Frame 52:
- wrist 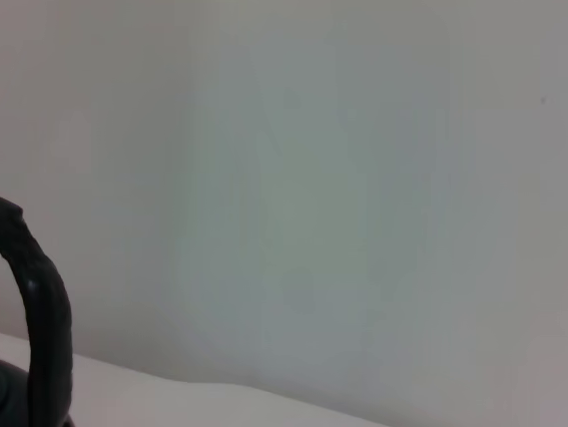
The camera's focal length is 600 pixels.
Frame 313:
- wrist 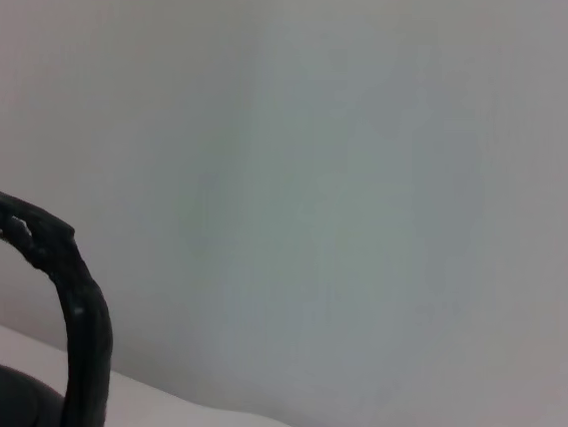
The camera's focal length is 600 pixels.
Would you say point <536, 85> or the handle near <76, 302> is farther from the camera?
point <536, 85>

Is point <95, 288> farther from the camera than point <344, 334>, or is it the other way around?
point <344, 334>

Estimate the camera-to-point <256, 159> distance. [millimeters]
437

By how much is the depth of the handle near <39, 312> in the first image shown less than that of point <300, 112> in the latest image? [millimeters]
237

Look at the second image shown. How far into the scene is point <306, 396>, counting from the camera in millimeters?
439

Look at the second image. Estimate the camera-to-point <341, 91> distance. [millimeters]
414

